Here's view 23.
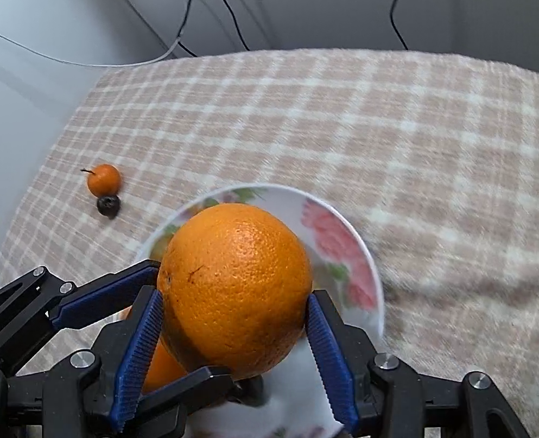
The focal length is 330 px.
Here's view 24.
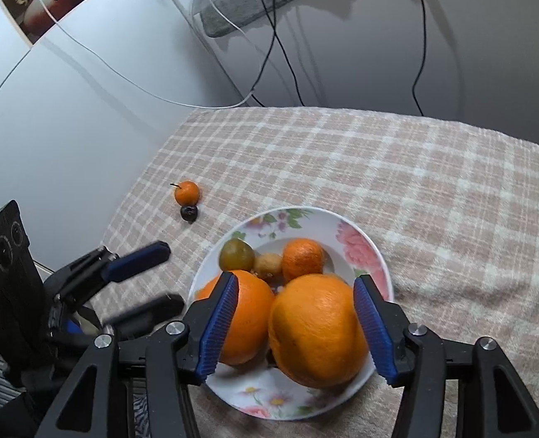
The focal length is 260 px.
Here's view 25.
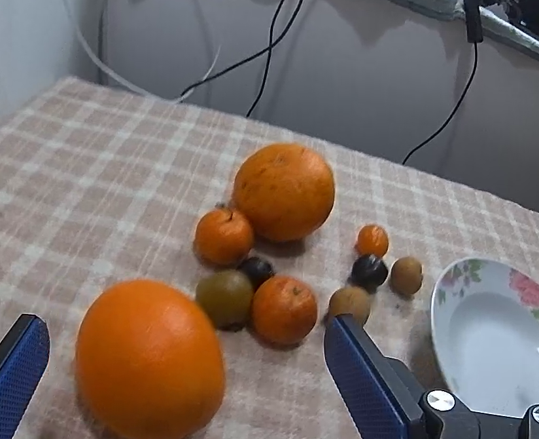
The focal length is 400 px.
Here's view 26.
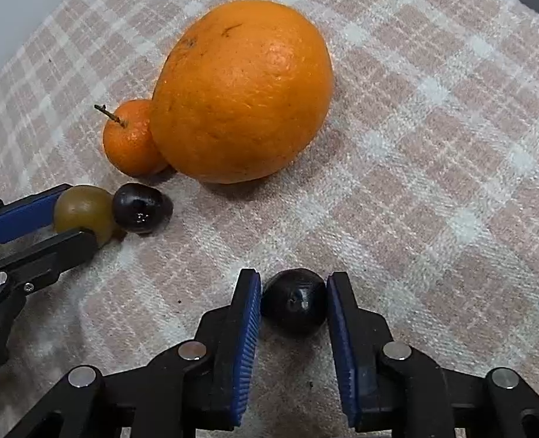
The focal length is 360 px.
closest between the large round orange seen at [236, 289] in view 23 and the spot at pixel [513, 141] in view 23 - the large round orange seen at [236, 289] in view 23
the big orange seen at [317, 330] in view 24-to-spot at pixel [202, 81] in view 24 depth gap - 43.2 centimeters
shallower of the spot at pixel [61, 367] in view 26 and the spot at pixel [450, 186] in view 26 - the spot at pixel [450, 186] in view 26
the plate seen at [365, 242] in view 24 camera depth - 18.1 centimeters
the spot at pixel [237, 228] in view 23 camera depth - 11.3 centimeters
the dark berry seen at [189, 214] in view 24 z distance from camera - 33.0 centimeters
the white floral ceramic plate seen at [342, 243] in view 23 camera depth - 18.2 centimeters
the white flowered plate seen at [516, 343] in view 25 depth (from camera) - 27.0 centimeters
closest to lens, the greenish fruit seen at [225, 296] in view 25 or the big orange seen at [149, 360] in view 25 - the big orange
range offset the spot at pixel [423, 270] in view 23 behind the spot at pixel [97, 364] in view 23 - 11.3 centimeters
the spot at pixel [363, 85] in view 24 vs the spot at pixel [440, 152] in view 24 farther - the spot at pixel [363, 85] in view 24
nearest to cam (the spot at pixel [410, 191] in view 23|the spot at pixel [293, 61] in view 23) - the spot at pixel [410, 191] in view 23
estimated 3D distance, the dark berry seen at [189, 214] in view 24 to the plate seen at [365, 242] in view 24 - 23.3 centimeters
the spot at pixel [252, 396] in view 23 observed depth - 17.8 centimeters
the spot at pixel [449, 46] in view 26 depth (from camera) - 14.1 centimeters
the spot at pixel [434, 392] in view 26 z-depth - 6.5 centimeters
